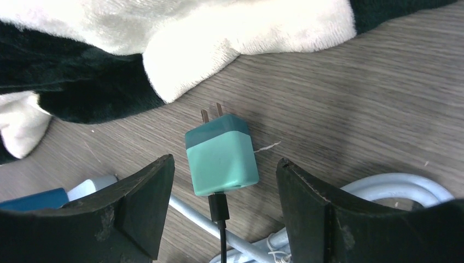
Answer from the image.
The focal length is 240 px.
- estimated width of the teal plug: 0.04 metres
